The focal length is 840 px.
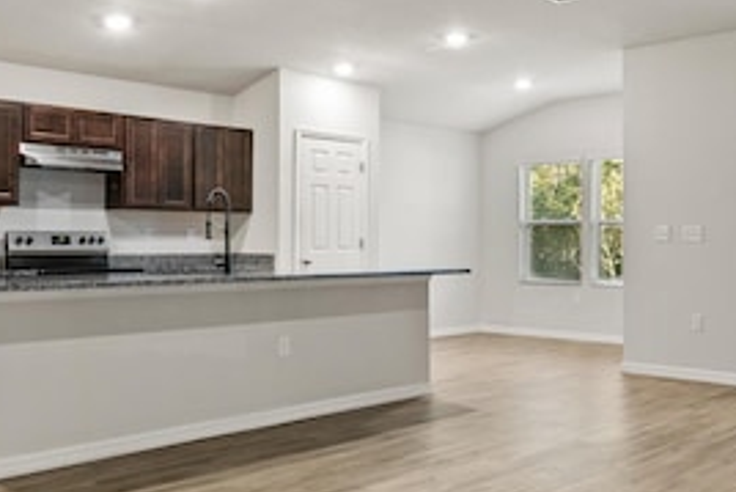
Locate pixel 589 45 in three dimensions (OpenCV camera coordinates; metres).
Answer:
(1.84, -1.65, 6.73)

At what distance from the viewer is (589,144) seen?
29.9ft

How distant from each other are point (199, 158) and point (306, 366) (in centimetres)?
294

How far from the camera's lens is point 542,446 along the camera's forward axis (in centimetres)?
436

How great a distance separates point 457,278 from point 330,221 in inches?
104

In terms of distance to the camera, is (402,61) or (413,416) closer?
(413,416)

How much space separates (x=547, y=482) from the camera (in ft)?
12.2

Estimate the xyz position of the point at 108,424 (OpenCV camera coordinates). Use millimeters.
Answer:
(-1285, 913, 4482)

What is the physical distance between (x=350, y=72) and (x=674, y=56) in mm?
2880

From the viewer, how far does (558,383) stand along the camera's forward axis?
6345 mm

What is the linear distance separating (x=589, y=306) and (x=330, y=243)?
314 cm

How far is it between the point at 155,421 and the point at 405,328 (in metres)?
1.88

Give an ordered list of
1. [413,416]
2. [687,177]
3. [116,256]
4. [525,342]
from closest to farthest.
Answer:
[413,416]
[687,177]
[116,256]
[525,342]

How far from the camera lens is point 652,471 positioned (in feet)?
12.5

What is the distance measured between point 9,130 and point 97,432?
310 centimetres

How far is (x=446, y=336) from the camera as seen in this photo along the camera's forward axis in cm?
957

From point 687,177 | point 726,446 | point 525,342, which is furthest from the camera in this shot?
point 525,342

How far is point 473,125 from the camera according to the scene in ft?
32.7

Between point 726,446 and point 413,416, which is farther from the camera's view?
point 413,416

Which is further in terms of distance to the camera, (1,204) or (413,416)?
(1,204)

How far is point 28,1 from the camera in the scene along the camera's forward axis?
18.4ft

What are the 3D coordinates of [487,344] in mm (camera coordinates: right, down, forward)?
(1313, 1066, 8868)

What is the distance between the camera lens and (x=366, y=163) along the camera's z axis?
26.8ft
